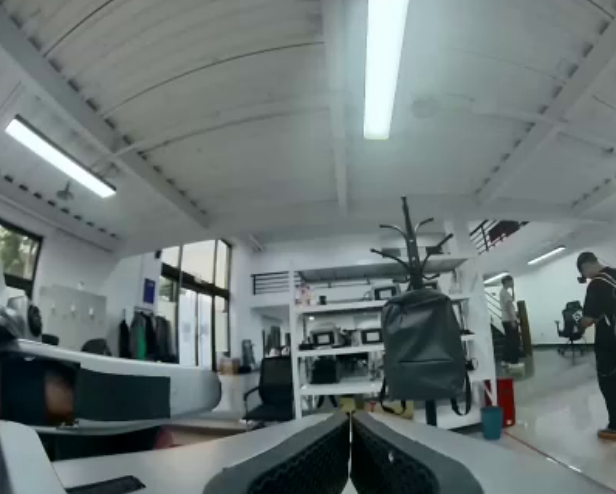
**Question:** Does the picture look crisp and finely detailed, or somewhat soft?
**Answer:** Somewhat soft

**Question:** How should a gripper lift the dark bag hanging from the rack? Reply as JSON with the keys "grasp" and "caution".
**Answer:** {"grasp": "hold the top handle or straps and lift up off the hook", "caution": "avoid tipping the rack or snagging the loose straps"}

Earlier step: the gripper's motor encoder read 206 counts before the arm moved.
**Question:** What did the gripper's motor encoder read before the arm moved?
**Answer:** 206 counts

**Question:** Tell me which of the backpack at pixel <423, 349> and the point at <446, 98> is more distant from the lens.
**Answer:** the point at <446, 98>

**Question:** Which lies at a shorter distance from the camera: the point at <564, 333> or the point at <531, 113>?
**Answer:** the point at <531, 113>

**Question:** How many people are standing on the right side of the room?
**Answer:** Two

